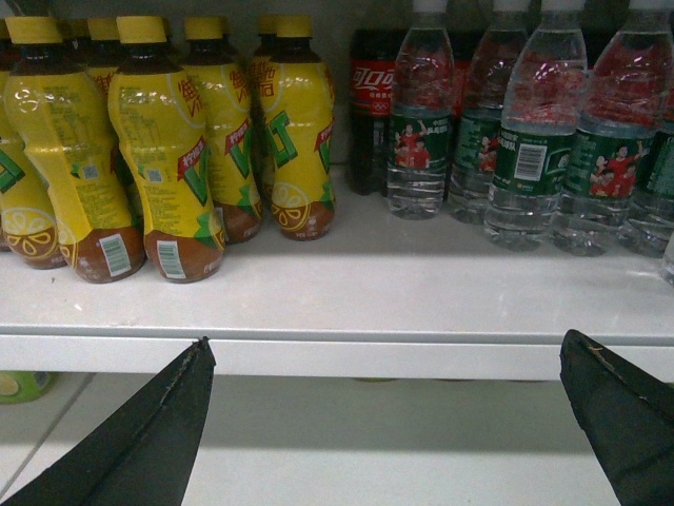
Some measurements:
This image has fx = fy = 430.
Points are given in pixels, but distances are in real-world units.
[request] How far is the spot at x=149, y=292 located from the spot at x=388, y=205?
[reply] About 294 millimeters.
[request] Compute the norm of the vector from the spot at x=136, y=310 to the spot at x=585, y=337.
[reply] About 338 millimeters.
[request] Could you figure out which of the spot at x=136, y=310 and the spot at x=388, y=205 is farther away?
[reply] The spot at x=388, y=205.
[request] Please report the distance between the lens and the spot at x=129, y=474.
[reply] About 66 millimeters.
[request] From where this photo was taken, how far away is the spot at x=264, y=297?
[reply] About 362 millimeters.
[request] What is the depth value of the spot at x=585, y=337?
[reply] About 94 millimeters.
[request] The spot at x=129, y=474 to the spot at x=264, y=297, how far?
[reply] About 298 millimeters.
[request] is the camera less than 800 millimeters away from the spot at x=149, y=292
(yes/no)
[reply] Yes.
